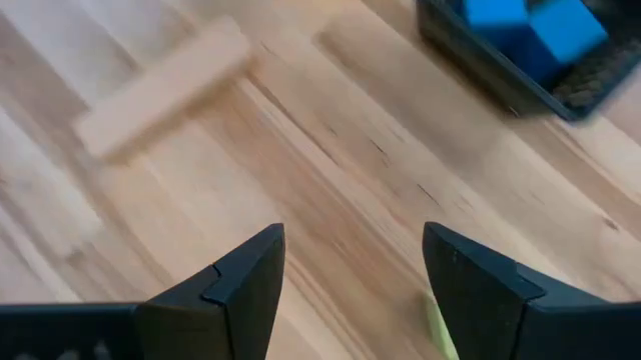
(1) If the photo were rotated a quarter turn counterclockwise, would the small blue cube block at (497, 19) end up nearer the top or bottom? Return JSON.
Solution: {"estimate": "top"}
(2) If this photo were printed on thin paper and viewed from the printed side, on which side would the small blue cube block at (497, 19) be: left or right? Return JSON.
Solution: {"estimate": "right"}
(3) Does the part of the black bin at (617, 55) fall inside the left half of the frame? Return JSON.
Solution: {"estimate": "no"}
